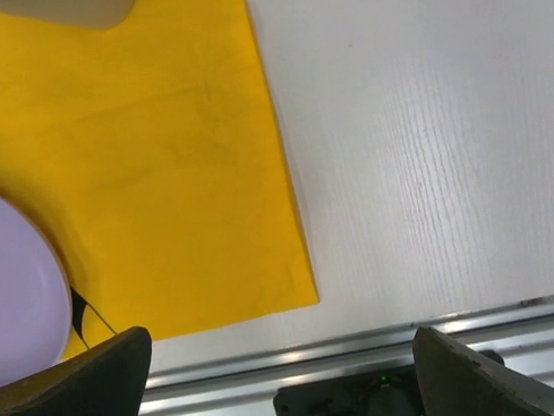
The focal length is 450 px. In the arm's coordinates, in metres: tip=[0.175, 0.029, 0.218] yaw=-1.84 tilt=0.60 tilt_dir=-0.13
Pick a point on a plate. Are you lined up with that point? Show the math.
Plate: at (0, 310)
Going straight down, the gripper lands at: (307, 224)
Error right in the picture ~ -0.273 m
Error up in the picture ~ -0.084 m
Picture right, in the arm's axes = (cos(yaw), sin(yaw)) = (cos(-1.84), sin(-1.84)) = (-0.266, -0.964)
Picture up, in the arm's axes = (-sin(yaw), cos(yaw)) = (0.964, -0.266)
Move = error right * picture right + error up * picture up = -0.273 * (-0.266, -0.964) + (-0.084) * (0.964, -0.266) = (-0.008, 0.286) m
New position = tip + move = (0.175, 0.029) + (-0.008, 0.286) = (0.167, 0.315) m
Length of the move = sqrt((-0.008)**2 + 0.286**2) = 0.286 m
Lined up (within 0.02 m)? 0.286 >= 0.02, so no
